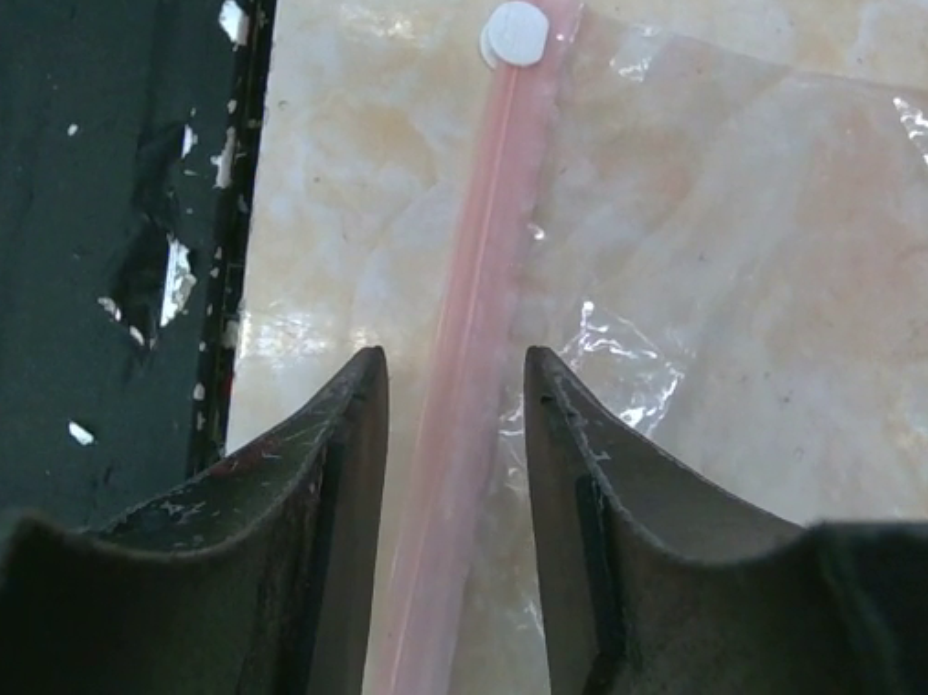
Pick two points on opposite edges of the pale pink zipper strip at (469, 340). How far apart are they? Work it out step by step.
Real size ≈ 1.6 cm
Endpoints: (438, 334), (506, 347)
Size in the image = √((506 − 438)² + (347 − 334)²) = 69 px
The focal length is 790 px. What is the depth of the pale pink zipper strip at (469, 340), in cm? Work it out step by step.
Distance = focal length × real size / size in the image = 790 × 1.6 / 69 = 18.3 cm
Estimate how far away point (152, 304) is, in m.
0.167
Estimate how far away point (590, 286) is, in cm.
18.8
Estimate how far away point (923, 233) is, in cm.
20.9
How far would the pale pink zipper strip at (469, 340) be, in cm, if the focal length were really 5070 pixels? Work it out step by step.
Distance = focal length × real size / size in the image = 5070 × 1.6 / 69 = 117.6 cm
